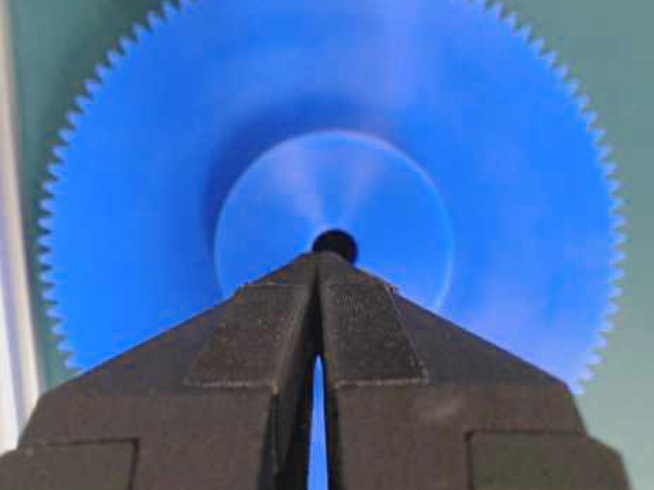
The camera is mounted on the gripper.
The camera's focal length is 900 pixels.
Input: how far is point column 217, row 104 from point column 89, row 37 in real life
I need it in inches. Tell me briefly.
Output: Roughly 1.7 inches.
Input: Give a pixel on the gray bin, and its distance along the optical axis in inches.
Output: I can't see the gray bin here.
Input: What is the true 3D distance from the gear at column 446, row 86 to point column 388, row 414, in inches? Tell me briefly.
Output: About 6.5 inches, straight-line.
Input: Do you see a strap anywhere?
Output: no
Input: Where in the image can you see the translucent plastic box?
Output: I don't see any translucent plastic box in this image.
